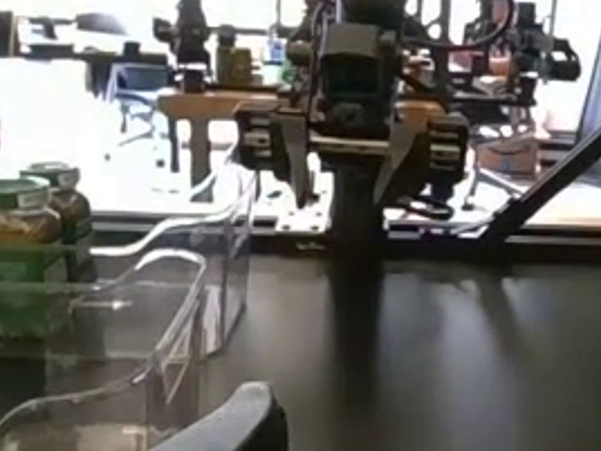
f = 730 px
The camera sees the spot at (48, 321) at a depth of 19 inches.
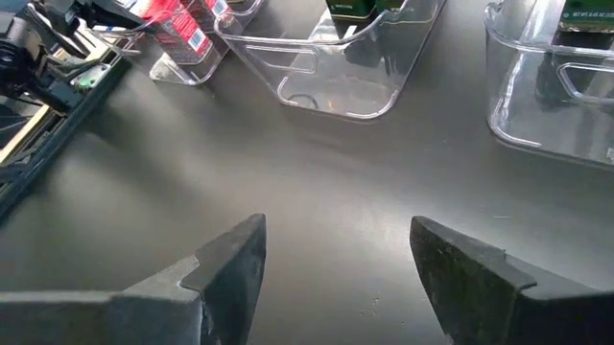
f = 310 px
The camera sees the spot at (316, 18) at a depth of 17 inches.
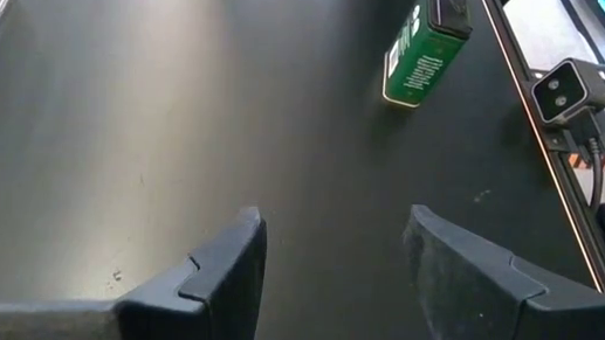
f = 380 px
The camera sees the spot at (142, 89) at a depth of 11 inches.
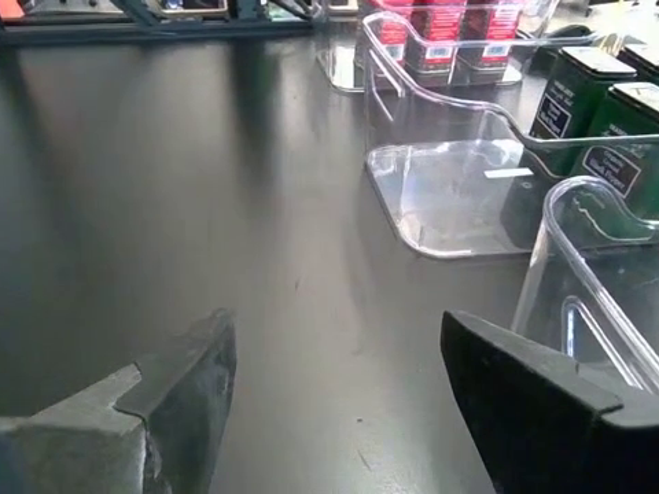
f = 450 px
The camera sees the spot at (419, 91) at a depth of 9 inches.
